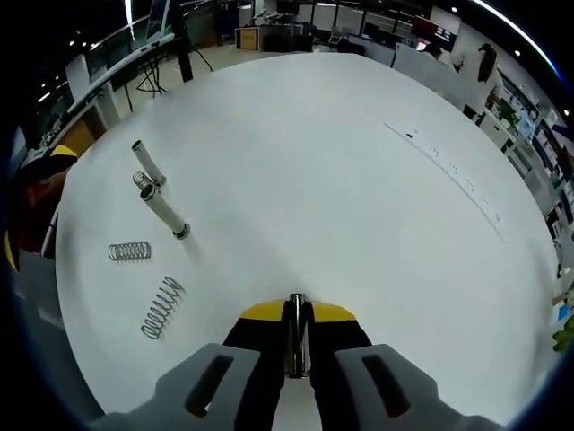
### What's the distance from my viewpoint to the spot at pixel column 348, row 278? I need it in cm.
13.5

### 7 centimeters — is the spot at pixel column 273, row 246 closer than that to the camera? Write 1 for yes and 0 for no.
0

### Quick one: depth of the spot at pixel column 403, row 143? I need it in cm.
23.2

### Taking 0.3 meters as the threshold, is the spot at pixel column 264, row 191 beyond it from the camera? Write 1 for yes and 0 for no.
0

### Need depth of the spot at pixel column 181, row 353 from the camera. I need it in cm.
9.6

